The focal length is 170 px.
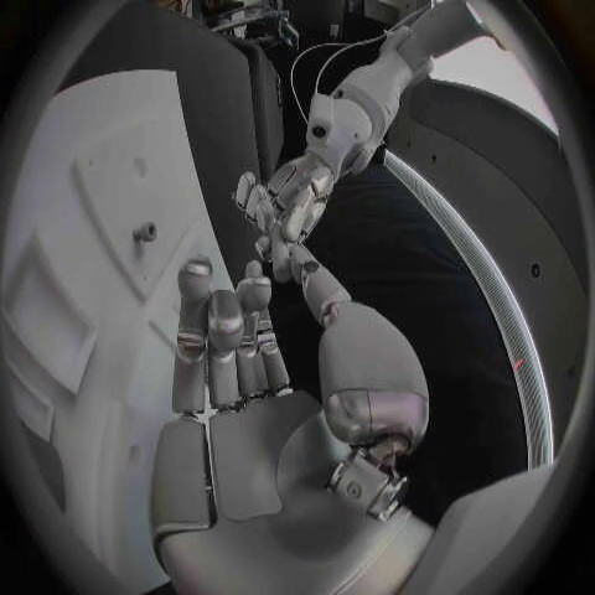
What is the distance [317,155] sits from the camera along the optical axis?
0.21 m

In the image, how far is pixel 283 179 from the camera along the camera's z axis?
0.21m

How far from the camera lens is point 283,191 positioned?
0.692 ft

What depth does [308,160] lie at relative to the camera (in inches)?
8.55
